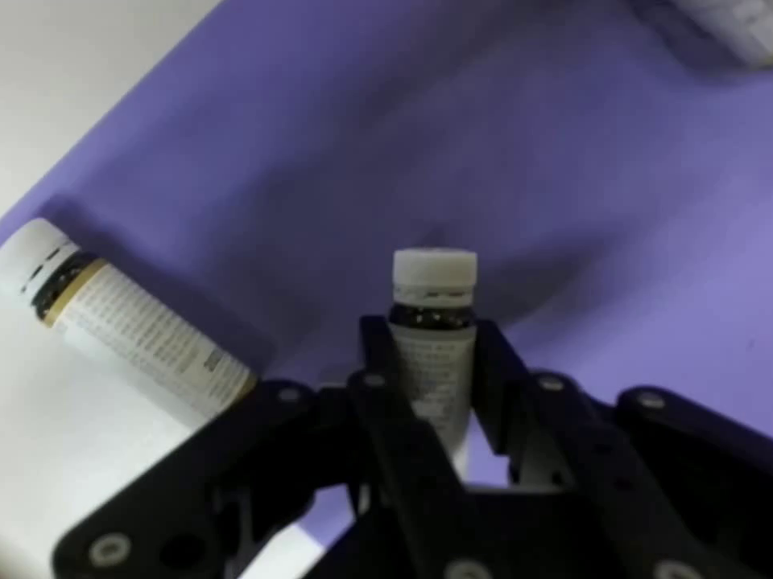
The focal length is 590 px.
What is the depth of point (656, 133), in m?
0.18
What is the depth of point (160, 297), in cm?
17.9
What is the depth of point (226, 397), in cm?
15.9
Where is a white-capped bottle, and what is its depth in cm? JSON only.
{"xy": [114, 322], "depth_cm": 15.3}
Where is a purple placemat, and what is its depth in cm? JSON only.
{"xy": [347, 129], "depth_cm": 17.4}
